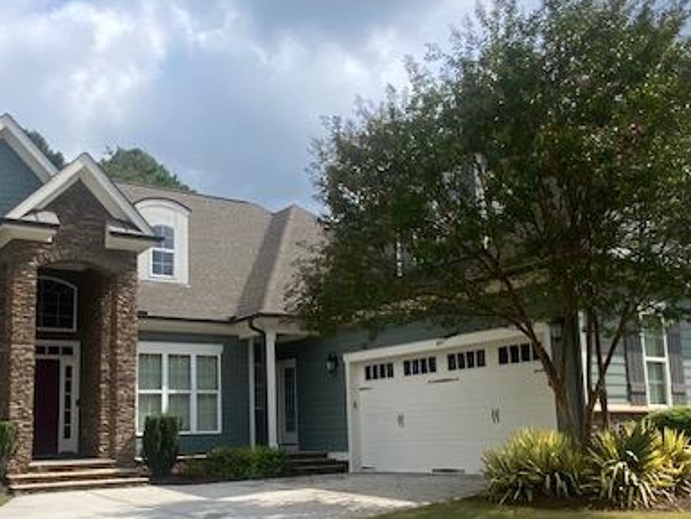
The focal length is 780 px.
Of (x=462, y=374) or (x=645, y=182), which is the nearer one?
(x=645, y=182)

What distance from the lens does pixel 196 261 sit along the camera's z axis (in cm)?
2034

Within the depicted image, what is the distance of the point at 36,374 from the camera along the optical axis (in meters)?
17.3

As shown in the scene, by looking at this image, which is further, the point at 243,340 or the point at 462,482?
the point at 243,340

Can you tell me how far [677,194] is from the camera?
10.4 metres

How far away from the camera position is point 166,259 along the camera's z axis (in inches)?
766

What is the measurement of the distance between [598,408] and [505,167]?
5.78m

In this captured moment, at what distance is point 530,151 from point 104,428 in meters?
10.3

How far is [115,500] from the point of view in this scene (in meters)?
12.8

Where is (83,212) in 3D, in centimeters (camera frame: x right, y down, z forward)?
(-555, -98, 1648)

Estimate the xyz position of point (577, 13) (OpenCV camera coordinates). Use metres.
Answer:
(3.04, -3.21, 10.82)

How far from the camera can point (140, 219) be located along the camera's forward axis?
17165 mm

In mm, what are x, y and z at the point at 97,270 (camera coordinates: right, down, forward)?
(-5304, 233, 16594)

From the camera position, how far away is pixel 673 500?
33.5ft

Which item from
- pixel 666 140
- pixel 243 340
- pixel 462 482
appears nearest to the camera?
pixel 666 140

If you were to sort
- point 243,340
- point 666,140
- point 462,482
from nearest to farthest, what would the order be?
1. point 666,140
2. point 462,482
3. point 243,340

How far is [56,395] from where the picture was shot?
17.4m

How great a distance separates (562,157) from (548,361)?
3229 mm

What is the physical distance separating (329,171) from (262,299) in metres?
7.37

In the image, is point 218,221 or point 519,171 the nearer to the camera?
point 519,171

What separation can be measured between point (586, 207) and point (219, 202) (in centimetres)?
1418

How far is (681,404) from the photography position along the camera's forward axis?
15.5 m

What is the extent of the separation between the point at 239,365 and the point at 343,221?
848 centimetres
